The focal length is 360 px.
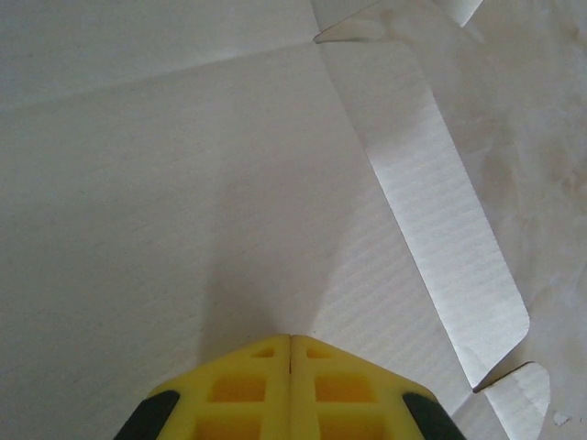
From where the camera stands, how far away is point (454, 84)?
0.478 ft

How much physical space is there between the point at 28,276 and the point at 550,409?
18.3cm

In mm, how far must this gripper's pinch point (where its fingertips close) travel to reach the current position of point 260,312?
13

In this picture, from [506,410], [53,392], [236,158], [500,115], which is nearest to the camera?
[53,392]

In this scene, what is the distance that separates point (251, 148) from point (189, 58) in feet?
0.098

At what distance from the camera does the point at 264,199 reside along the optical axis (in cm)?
10.3

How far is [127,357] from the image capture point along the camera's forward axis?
0.271 ft

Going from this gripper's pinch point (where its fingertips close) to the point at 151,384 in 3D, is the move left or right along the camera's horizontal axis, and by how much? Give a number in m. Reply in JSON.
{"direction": "left", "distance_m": 0.033}

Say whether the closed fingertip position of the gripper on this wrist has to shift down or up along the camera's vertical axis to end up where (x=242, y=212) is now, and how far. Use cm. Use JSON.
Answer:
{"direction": "up", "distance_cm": 3.7}

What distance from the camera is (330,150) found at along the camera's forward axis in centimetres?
11.5

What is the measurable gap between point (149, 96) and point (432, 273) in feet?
0.344

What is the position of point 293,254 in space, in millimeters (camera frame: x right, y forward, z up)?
(2, 104, -9)

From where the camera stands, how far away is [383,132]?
0.126 meters

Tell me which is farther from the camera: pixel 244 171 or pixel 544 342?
pixel 544 342

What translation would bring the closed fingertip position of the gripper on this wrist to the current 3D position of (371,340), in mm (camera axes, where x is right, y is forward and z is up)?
(25, 17, -2)

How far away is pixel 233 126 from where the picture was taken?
0.102 metres

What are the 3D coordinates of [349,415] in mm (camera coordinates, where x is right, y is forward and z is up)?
(10, 58, -31)

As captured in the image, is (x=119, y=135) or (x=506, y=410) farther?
(x=506, y=410)

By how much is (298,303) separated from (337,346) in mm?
18

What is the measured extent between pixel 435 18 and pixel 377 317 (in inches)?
4.85

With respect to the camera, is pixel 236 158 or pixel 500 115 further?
pixel 500 115

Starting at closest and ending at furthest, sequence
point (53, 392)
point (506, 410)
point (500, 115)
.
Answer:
point (53, 392) < point (506, 410) < point (500, 115)

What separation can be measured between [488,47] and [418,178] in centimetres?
8.2

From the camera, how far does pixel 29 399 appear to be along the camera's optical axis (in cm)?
7.4

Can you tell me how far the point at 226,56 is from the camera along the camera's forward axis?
0.343 ft

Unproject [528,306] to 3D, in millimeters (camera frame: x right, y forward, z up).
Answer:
(98, 145, -34)

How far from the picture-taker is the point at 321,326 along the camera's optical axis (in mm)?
104
